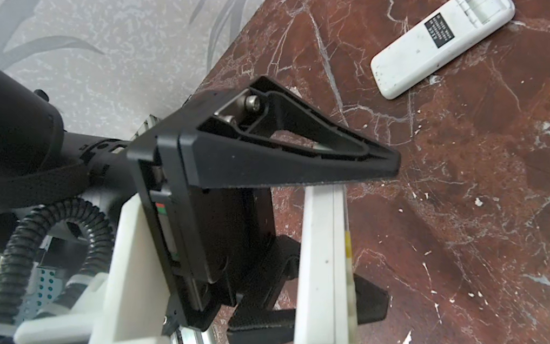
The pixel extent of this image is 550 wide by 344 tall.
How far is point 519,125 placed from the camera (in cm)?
26.8

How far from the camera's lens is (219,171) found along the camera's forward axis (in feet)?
0.468

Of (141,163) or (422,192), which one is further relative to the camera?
(422,192)

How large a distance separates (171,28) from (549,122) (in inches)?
23.84

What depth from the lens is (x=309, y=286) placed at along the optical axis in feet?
0.355

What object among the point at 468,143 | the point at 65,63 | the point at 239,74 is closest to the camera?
the point at 468,143

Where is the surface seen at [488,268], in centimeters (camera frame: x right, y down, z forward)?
(15.5, 6.6, 25.2)

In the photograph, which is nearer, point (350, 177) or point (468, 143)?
point (350, 177)

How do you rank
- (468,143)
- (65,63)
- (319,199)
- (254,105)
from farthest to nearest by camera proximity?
(65,63) → (468,143) → (254,105) → (319,199)

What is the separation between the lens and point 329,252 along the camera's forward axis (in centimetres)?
11.7

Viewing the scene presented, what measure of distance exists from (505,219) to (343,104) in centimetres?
20.7

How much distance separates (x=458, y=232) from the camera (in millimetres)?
274

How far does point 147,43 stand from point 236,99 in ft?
1.898

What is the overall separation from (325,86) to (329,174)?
31.6cm

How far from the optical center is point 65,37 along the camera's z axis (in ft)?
2.052

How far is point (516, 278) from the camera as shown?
9.36 inches

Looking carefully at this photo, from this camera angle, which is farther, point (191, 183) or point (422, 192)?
point (422, 192)

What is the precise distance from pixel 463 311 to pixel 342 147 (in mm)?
179

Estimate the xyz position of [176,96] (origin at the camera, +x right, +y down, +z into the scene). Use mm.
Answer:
(-190, -141, 747)

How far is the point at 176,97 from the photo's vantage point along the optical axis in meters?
0.749

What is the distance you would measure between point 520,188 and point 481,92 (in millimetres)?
89

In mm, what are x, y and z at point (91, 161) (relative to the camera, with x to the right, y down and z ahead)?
(-91, -5, 195)

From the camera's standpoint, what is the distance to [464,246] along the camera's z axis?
26.8 cm
